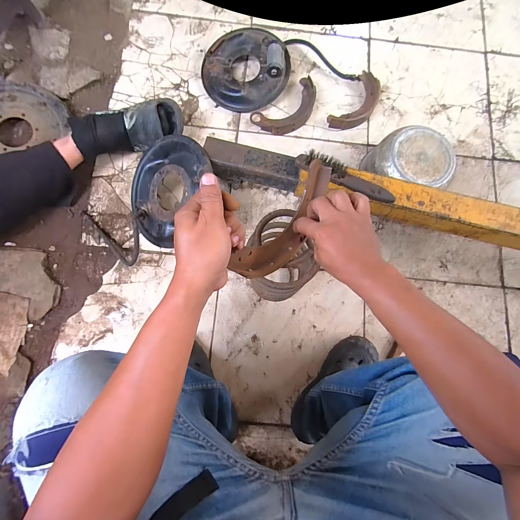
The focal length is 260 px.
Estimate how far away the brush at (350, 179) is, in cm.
57.6
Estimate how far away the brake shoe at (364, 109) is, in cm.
81.3
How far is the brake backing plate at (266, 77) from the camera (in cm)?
79.5
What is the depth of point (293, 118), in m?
0.782
